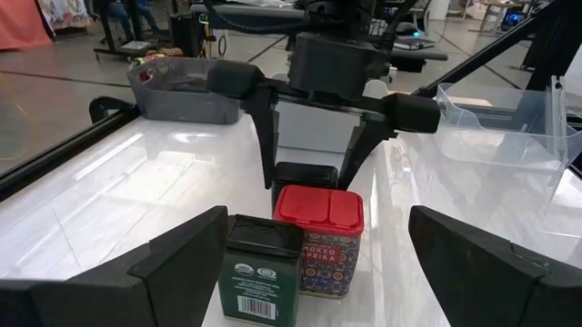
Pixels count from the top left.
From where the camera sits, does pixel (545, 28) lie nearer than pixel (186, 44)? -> yep
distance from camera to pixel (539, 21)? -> approx. 475 mm
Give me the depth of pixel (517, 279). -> approx. 61 mm
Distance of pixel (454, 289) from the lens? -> approx. 82 mm
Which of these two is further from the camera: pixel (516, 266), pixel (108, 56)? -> pixel (108, 56)
